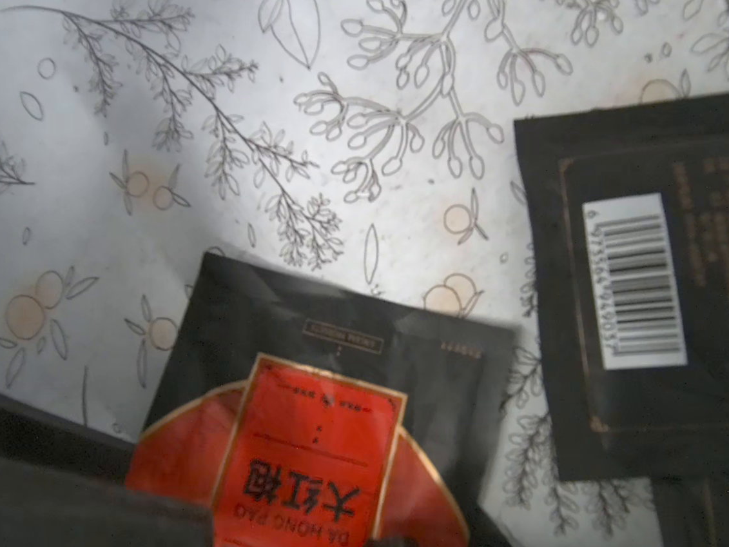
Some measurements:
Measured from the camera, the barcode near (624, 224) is 97 millimeters away.
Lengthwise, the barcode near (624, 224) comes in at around 36 millimeters.
